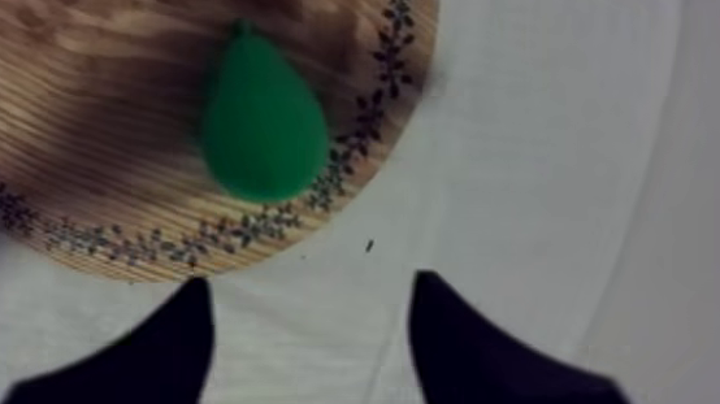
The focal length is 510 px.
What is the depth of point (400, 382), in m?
0.358
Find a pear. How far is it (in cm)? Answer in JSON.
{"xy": [263, 125], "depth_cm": 21.6}
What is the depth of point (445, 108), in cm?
29.1
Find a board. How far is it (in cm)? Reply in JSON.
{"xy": [64, 72], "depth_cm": 23.0}
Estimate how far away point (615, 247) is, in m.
0.368
